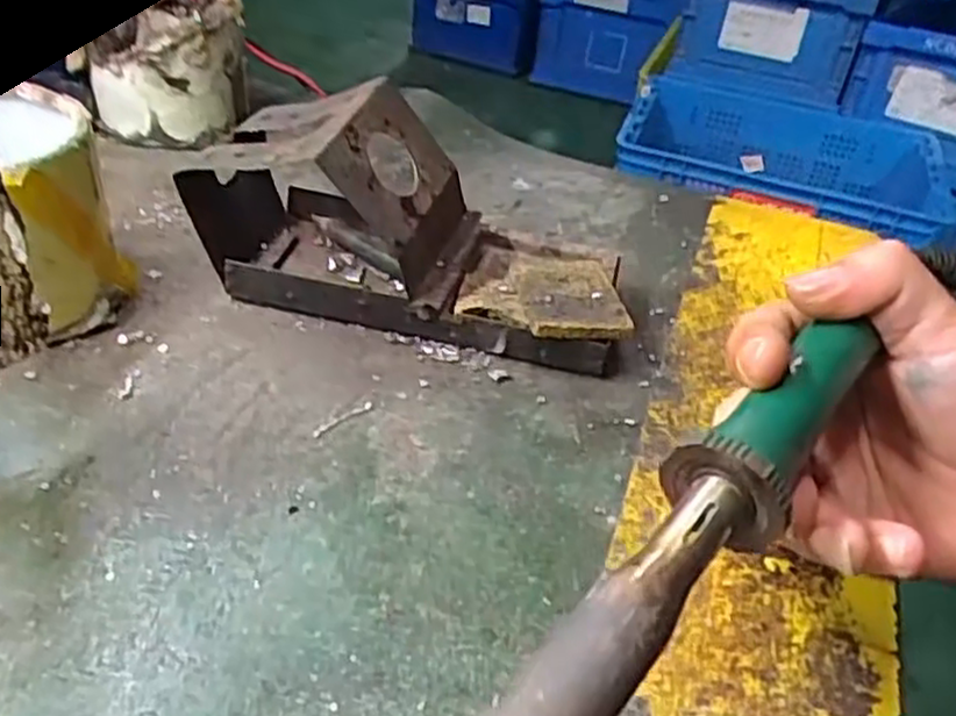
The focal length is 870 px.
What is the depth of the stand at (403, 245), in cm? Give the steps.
Opposite edges: (173, 174), (619, 271)
Real span ~ 18.9 cm
Apparent span = sqrt((619 - 173)**2 + (271 - 174)**2) = 456 px
Distance = focal length * real span / apparent span = 870 * 18.9 / 456 = 36.1 cm
